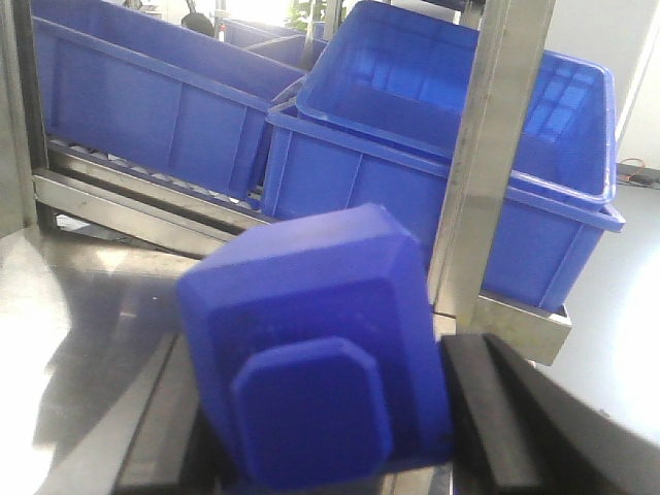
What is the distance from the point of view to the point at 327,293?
0.08 meters

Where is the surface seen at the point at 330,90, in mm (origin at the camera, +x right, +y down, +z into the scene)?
(1, -219, 797)

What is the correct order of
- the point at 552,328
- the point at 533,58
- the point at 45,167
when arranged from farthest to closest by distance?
1. the point at 45,167
2. the point at 552,328
3. the point at 533,58

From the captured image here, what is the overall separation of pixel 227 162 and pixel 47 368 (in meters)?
0.40

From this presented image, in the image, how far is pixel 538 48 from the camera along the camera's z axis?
0.51m

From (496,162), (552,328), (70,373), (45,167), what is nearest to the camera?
(70,373)

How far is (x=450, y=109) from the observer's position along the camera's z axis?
0.92 meters

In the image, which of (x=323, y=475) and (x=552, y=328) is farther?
(x=552, y=328)

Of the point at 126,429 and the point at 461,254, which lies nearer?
the point at 126,429

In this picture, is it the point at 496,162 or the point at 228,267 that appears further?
the point at 496,162

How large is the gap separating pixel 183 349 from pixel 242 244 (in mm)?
24

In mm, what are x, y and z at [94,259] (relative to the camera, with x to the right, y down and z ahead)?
(-301, 37, 656)

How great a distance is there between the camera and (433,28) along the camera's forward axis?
2.860 feet

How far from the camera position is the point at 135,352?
50.1 centimetres

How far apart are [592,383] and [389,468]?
2023 millimetres

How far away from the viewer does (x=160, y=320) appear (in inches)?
21.82

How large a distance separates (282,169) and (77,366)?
0.35m

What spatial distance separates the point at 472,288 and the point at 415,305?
1.828 ft

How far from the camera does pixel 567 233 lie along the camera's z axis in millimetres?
636

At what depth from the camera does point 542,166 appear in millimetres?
879

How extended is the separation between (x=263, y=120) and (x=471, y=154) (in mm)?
316

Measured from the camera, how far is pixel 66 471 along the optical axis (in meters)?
0.07

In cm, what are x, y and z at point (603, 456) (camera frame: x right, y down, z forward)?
(3.7, 3.0, 6.9)
